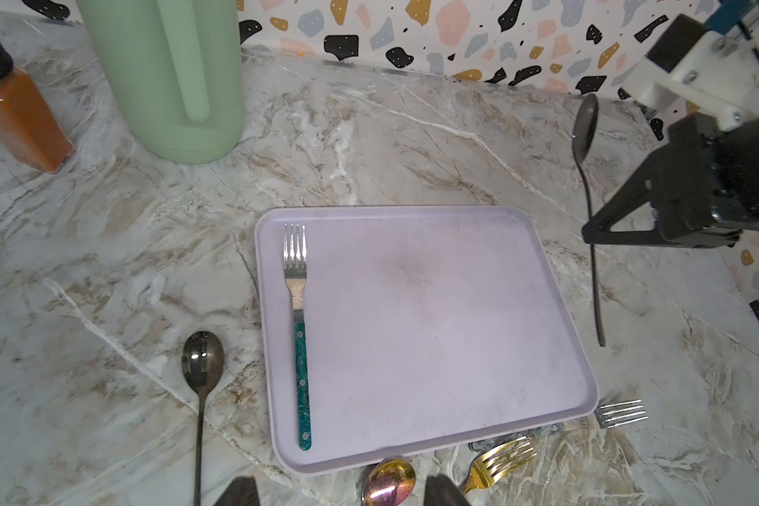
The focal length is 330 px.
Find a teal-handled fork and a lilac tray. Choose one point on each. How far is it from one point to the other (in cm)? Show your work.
Teal-handled fork: pixel (293, 251), depth: about 36.7 cm
Lilac tray: pixel (447, 358), depth: about 36.9 cm
Gap across the image: about 20.5 cm
Depth gap = 36.9 - 36.7 = 0.2 cm
Distance = sqrt(gap across the image^2 + depth gap^2) = sqrt(20.5^2 + 0.2^2) = 20.5 cm
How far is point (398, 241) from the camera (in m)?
0.408
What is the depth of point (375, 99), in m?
0.488
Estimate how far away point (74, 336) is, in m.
0.299
